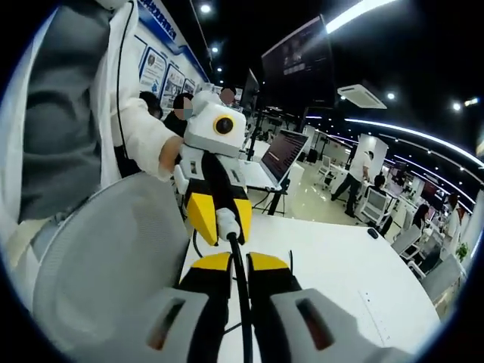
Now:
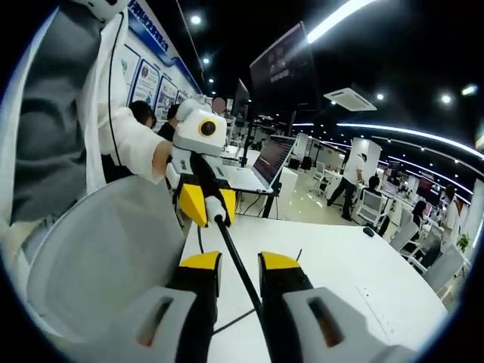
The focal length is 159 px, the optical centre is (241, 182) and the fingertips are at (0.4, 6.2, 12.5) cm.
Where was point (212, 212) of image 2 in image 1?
[225, 229]
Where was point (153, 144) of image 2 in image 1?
[162, 138]
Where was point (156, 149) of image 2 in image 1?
[164, 144]
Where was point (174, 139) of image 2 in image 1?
[185, 136]
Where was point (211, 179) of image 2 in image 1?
[225, 186]
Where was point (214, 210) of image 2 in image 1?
[227, 226]
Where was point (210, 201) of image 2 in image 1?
[223, 215]
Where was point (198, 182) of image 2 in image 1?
[210, 191]
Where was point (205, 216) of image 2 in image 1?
[215, 232]
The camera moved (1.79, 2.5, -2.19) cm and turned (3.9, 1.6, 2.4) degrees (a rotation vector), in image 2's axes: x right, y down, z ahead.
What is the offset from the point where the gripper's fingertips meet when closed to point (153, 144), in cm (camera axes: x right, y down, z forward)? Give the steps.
Match in image 1: (162, 138)
Lens distortion: too large to triangulate
Depth ≈ 26.3 cm
Right of the camera ≈ -16.8 cm
Down from the camera ≈ -7.3 cm
Offset = (right, down, depth) - fingertips = (-16.8, -7.3, 26.3) - (0.4, 6.2, 12.5) = (-17.2, -13.5, 13.8) cm
If I closed now, would that point be between the fingertips? no
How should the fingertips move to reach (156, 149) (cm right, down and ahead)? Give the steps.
Match in image 1: (164, 144)
Lens distortion: too large to triangulate
Depth ≈ 26.1 cm
Right of the camera ≈ -15.9 cm
Down from the camera ≈ -6.1 cm
Offset = (right, down, depth) - fingertips = (-15.9, -6.1, 26.1) - (0.4, 6.2, 12.5) = (-16.3, -12.3, 13.6) cm
If I closed now, would that point be between the fingertips? no
